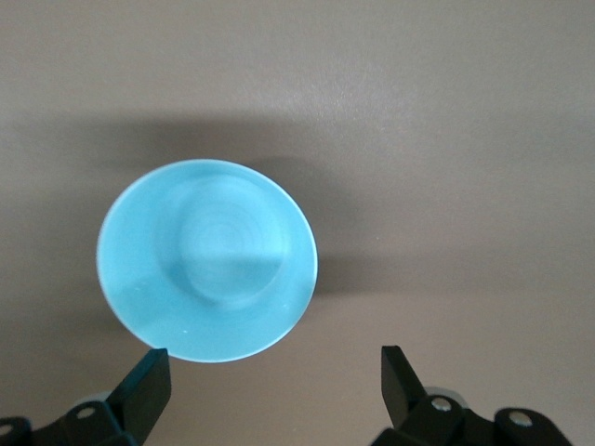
The lateral move that lines the hand up with the blue bowl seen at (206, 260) is 51 millimeters left.
Only counting the approach direction, the blue bowl is forward of the fingertip plane by 82 millimeters.
Judging by the wrist camera, the tool tip reaches alignment with the blue bowl by moving up.
